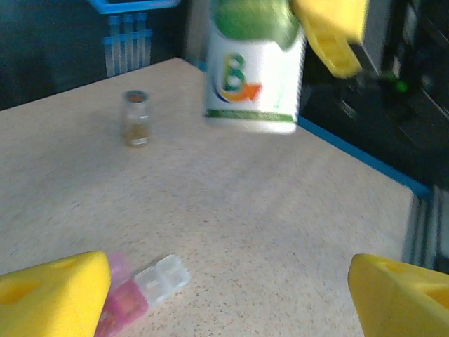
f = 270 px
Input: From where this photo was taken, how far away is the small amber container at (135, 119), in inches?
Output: 18.0
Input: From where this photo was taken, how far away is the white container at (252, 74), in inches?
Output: 4.9
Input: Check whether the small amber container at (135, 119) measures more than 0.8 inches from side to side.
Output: yes
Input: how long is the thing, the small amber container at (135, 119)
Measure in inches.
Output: 3.9
